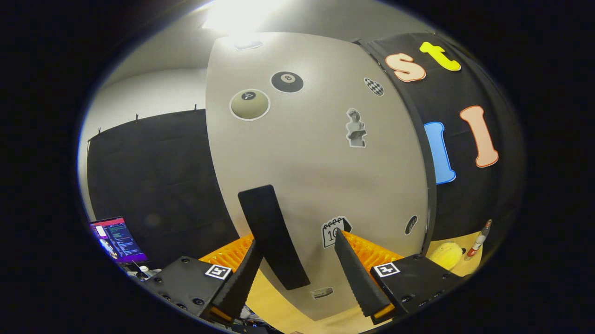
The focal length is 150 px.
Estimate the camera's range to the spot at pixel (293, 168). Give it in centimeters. 16.2
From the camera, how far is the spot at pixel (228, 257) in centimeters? 8.9
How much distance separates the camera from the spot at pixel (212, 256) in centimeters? 8.4
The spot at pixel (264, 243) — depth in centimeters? 12.1
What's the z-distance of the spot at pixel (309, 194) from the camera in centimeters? 16.7
